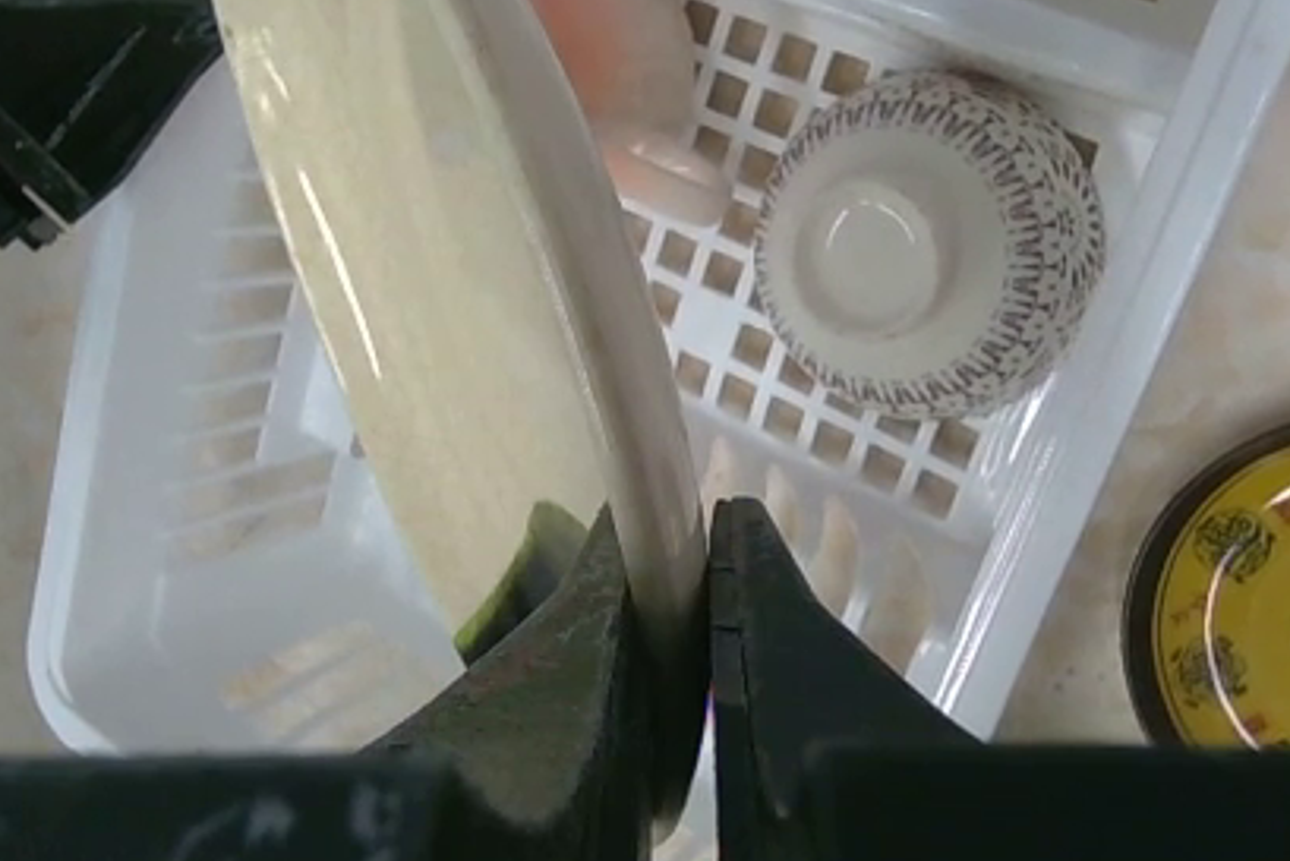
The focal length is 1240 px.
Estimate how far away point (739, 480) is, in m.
0.455
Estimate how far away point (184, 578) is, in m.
0.471
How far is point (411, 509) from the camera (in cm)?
21.4
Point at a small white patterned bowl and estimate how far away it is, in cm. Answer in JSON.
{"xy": [928, 241], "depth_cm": 35.4}
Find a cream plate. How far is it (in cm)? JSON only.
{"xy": [452, 219], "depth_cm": 16.7}
